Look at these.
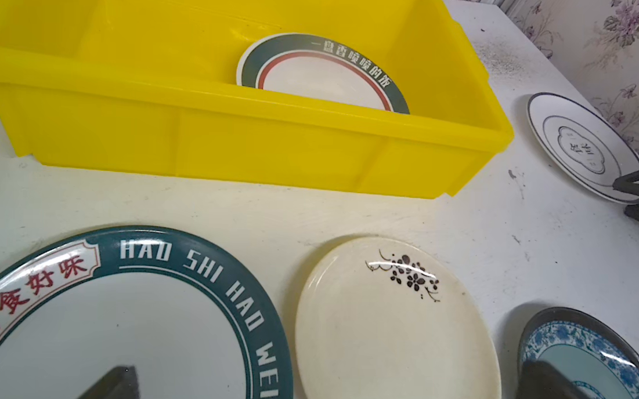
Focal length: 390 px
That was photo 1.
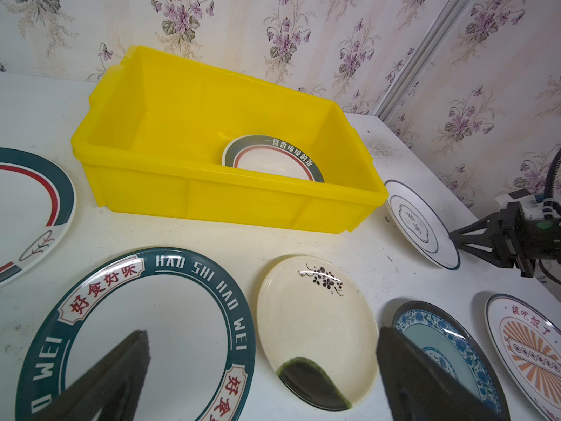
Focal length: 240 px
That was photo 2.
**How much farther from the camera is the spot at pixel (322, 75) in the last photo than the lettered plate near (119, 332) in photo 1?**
41.9 cm.

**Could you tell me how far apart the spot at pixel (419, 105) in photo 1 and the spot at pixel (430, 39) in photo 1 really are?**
6.7 cm.

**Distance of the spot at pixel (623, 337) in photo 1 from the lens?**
36.7 cm.

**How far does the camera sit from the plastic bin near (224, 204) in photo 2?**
28.8 cm.

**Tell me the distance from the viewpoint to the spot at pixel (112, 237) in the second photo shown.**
25.9 cm.

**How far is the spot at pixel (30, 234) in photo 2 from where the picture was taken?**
22.9 cm.

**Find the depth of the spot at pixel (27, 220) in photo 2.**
23.6 cm.

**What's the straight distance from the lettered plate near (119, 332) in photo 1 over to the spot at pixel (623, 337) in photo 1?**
42.1 cm.

